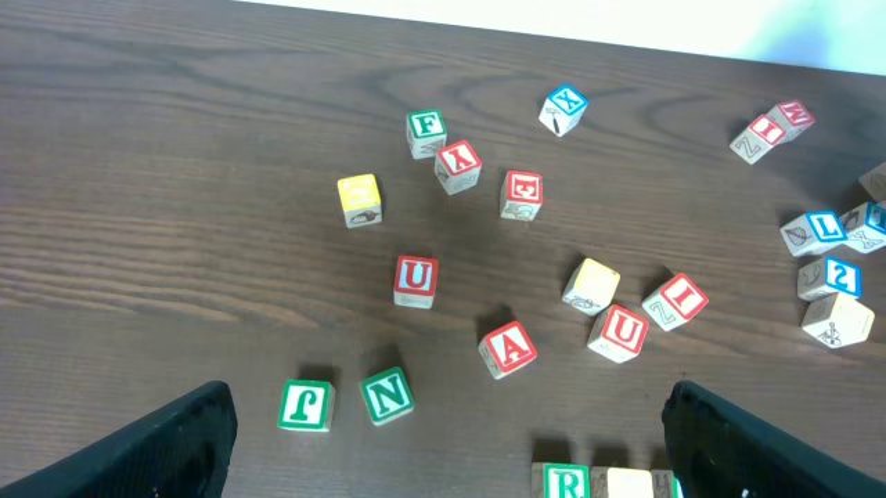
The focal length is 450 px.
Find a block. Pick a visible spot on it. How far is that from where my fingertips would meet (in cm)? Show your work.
Where the fingertips would meet: at (442, 408), depth ≈ 9.5 cm
Block: at (508, 353), depth ≈ 31.7 cm
Forward = object depth - fingertip depth = 31.7 - 9.5 = 22.2 cm
Right of the fingertips ≈ 4.5 cm
Down from the fingertips ≈ 4.0 cm
Total distance = √(forward² + right² + down²) = √(22.2² + 4.5² + 4.0²) = 23.0 cm
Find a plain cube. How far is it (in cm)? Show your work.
Position in the image: (838, 320)
Opposite edges: (824, 344), (852, 298)
Size in pixels = √((852 - 824)² + (344 - 298)²) = 54 px
Real size ≈ 4.3 cm
Depth = focal length · real size / size in pixels = 450 · 4.3 / 54 = 35.8 cm
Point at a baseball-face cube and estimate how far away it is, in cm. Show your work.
Position in the image: (457, 165)
Opposite edges: (447, 146), (468, 187)
Size in pixels = √((468 - 447)² + (187 - 146)²) = 46 px
Real size ≈ 3.9 cm
Depth = focal length · real size / size in pixels = 450 · 3.9 / 46 = 38.2 cm
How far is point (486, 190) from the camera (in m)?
0.409
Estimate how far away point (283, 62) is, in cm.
45.1
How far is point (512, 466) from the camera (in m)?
0.314
